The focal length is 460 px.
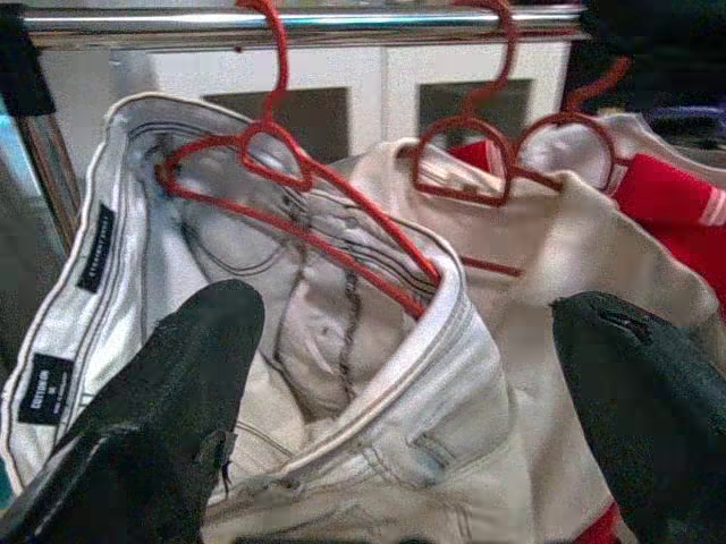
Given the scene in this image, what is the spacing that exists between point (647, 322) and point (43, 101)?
30.1cm

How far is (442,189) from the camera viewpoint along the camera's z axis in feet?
1.114

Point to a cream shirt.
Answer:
[545, 251]

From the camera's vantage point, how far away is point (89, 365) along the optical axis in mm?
218

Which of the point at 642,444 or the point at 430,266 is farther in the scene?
the point at 430,266

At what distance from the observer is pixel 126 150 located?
282 mm

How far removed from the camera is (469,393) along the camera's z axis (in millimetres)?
211

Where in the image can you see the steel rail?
[340,25]

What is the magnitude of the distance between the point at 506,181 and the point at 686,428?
0.926 feet

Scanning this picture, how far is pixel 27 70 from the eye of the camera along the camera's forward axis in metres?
0.244

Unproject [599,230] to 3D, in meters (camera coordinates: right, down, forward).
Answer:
(0.146, -0.027, 0.288)

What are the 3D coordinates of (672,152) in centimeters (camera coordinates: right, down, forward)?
(22.4, -8.9, 33.7)

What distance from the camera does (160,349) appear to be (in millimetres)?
71

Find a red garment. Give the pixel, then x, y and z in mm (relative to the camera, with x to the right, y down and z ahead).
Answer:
(668, 204), at (198, -46, 302)

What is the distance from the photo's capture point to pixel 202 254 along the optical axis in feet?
1.159

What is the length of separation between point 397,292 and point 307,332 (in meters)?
0.098

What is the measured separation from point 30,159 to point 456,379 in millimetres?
262

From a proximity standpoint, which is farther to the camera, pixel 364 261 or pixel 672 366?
pixel 364 261

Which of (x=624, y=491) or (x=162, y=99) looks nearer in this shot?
(x=624, y=491)

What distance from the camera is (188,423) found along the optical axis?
6.9 centimetres
